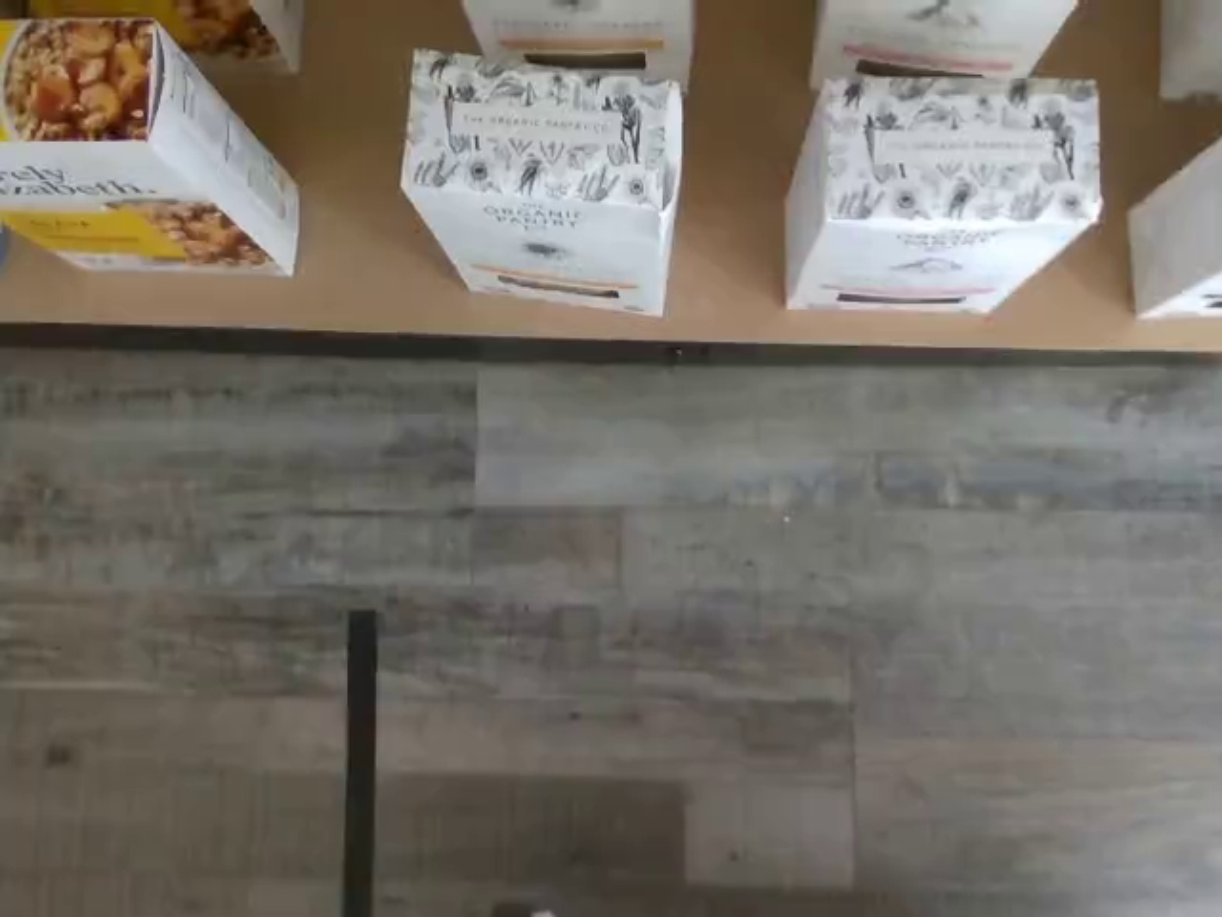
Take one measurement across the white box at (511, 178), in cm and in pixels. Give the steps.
True span: about 12.3 cm
Opposite edges: (404, 165), (677, 200)
Apparent span = sqrt((677 - 404)^2 + (200 - 165)^2) = 275 px
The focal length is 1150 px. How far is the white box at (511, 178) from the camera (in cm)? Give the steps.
Distance from the camera = focal length * true span / apparent span = 1150 * 12.3 / 275 = 51.4 cm
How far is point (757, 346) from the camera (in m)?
0.73
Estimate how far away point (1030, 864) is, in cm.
71.8
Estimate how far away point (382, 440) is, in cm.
76.5
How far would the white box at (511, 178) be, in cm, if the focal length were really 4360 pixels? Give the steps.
Distance from the camera = focal length * true span / apparent span = 4360 * 12.3 / 275 = 195.0 cm
